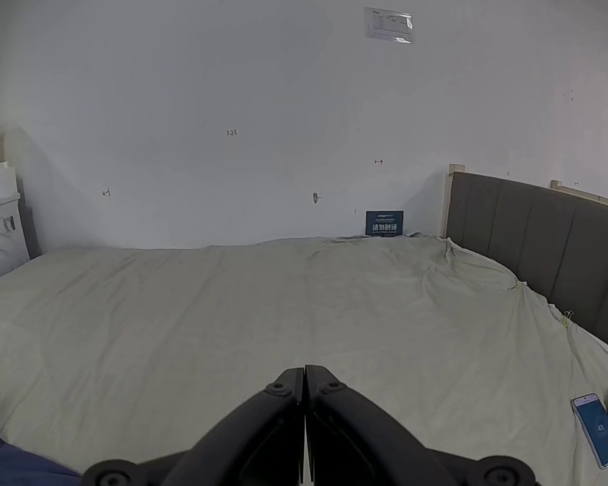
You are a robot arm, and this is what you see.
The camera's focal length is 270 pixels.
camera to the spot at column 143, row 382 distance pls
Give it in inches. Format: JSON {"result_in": 15.1}
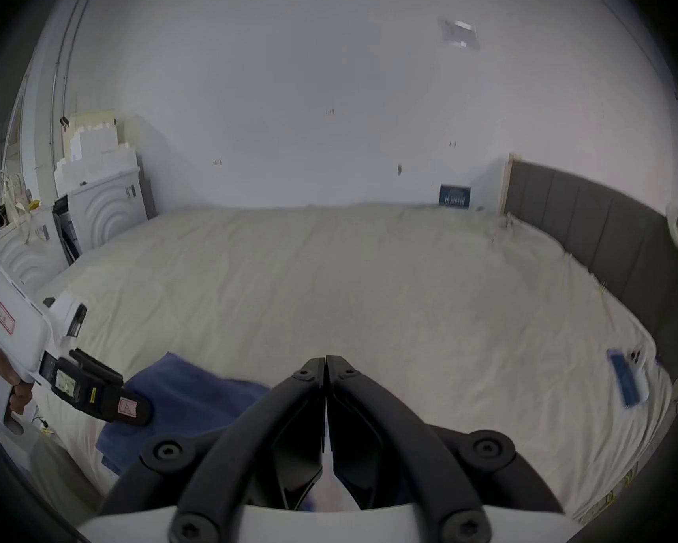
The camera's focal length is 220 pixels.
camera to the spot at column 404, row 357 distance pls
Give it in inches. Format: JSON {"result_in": 12.5}
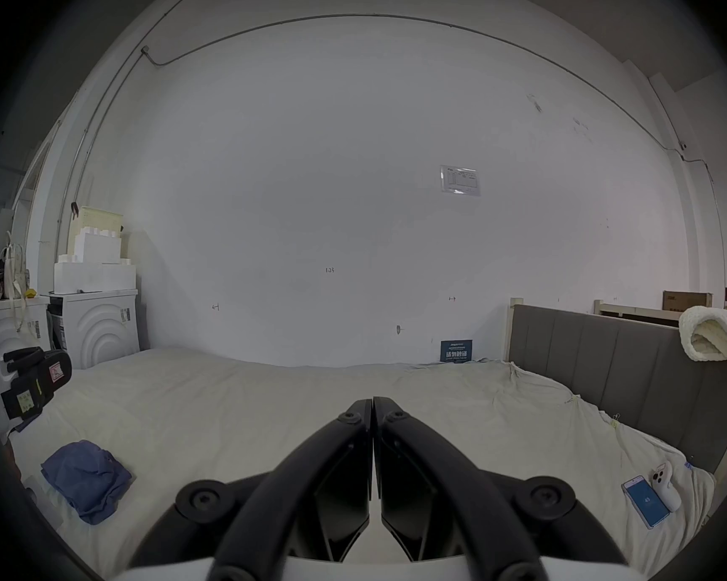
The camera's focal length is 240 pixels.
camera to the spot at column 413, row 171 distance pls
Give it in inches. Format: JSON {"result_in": 44.7}
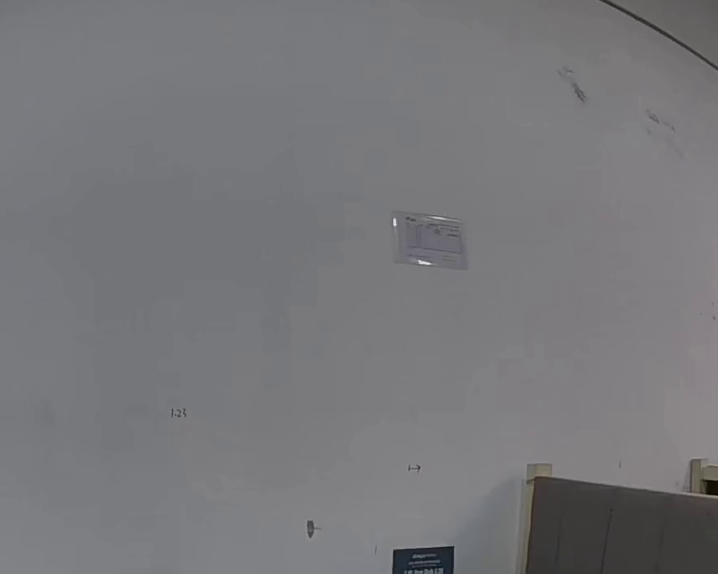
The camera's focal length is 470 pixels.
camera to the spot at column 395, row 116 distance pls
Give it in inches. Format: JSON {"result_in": 58.1}
